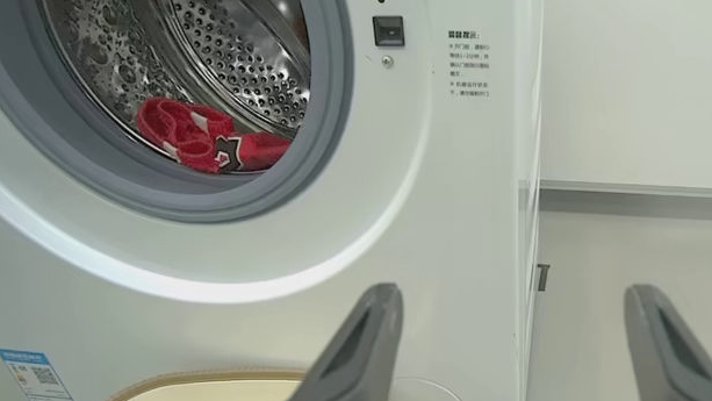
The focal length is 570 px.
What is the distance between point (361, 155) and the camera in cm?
44.8

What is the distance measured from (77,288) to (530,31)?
1.508 ft

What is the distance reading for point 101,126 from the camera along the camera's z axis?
581 mm

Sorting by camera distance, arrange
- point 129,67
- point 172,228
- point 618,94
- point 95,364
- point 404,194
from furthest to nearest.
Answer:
point 618,94 > point 129,67 > point 95,364 > point 172,228 > point 404,194

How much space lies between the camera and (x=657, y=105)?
882 mm

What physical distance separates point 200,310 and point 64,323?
0.502ft

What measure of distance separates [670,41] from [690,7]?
55 mm

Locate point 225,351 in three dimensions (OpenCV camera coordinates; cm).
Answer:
(-11.9, 14.2, 56.7)

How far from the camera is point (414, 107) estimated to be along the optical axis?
1.364 feet

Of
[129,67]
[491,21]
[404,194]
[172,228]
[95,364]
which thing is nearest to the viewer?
[491,21]

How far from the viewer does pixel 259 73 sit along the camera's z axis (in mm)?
797

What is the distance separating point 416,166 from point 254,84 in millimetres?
438

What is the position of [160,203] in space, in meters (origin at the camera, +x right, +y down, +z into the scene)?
(-0.158, 0.004, 0.527)

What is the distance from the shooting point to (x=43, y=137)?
1.742ft

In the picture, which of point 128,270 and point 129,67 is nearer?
point 128,270

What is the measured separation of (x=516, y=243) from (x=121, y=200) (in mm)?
333

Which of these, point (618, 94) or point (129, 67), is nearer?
point (129, 67)

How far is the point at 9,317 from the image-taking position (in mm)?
631

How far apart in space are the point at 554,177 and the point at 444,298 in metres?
0.619

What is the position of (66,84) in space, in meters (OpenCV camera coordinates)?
(-0.246, -0.099, 0.571)

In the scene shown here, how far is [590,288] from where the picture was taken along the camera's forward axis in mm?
799

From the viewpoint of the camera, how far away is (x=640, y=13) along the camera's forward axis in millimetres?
831
